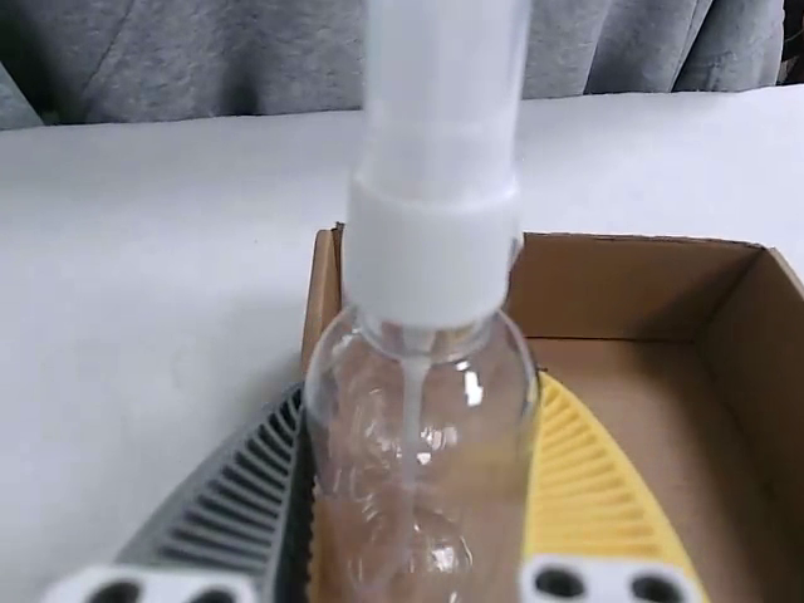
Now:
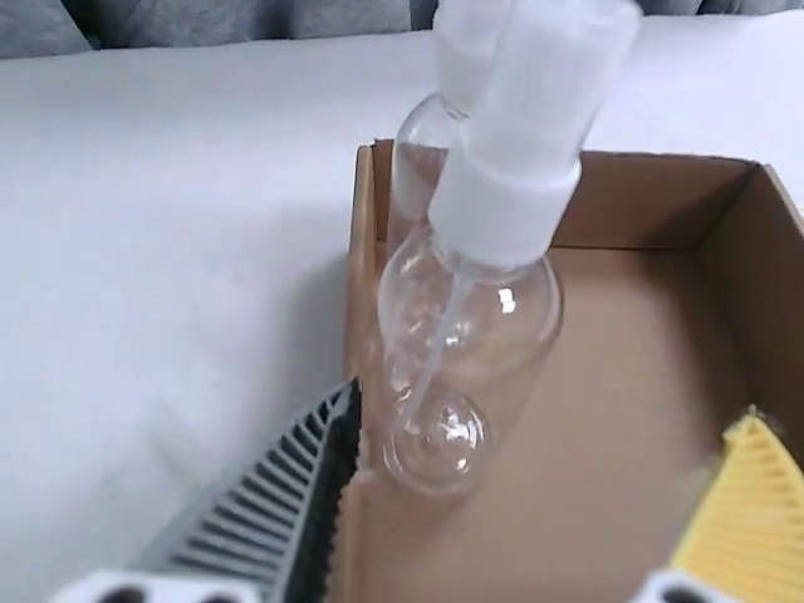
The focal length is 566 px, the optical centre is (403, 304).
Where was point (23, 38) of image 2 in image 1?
out of view
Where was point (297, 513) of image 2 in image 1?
on the gripper
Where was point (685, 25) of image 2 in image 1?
[660, 101]
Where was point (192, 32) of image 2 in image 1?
[151, 107]
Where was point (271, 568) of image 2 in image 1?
on the gripper
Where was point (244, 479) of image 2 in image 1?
on the gripper
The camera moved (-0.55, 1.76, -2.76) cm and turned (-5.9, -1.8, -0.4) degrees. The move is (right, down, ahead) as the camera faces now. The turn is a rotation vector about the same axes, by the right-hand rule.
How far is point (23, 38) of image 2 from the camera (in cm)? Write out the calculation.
Same point in image 1: out of view, so can't triangulate
Depth by eye ≈ 33.0 cm
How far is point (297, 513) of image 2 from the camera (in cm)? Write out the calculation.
Same point in image 1: it moves with the camera, so can't triangulate
Depth by eye ≈ 9.1 cm
